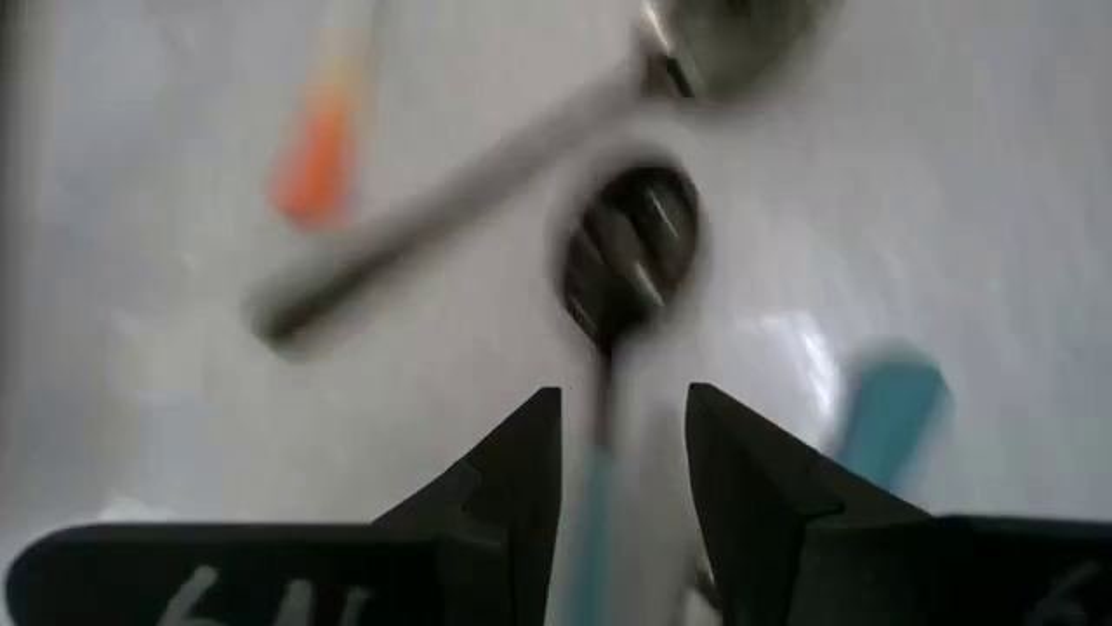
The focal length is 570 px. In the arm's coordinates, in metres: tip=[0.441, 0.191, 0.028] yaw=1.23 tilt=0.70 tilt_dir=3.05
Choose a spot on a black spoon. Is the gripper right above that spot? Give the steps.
Black spoon: pixel (635, 237)
Going straight down, the gripper lands at: (632, 429)
Error right in the picture ≈ 0.003 m
Error up in the picture ≈ 0.048 m
Picture right, in the arm's axes = (cos(yaw), sin(yaw)) = (cos(1.23), sin(1.23)) = (0.334, 0.942)
Picture up, in the arm's axes = (-sin(yaw), cos(yaw)) = (-0.942, 0.334)
Move = error right × picture right + error up × picture up = 0.003 × (0.334, 0.942) + 0.048 × (-0.942, 0.334) = (-0.044, 0.019) m
New position = tip + move = (0.441, 0.191) + (-0.044, 0.019) = (0.397, 0.210) m
Length of the move = √((-0.044)² + 0.019²) = 0.048 m
Lined up (within 0.02 m)? 0.048 ≥ 0.02, so no
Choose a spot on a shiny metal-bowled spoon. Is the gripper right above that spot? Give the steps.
Shiny metal-bowled spoon: pixel (713, 42)
Going straight down, the gripper lands at: (632, 429)
Error right in the picture ≈ 0.025 m
Error up in the picture ≈ 0.096 m
Picture right, in the arm's axes = (cos(yaw), sin(yaw)) = (cos(1.23), sin(1.23)) = (0.334, 0.942)
Picture up, in the arm's axes = (-sin(yaw), cos(yaw)) = (-0.942, 0.334)
Move = error right × picture right + error up × picture up = 0.025 × (0.334, 0.942) + 0.096 × (-0.942, 0.334) = (-0.082, 0.056) m
New position = tip + move = (0.441, 0.191) + (-0.082, 0.056) = (0.359, 0.247) m
Length of the move = √((-0.082)² + 0.056²) = 0.099 m
Lined up (within 0.02 m)? 0.099 ≥ 0.02, so no
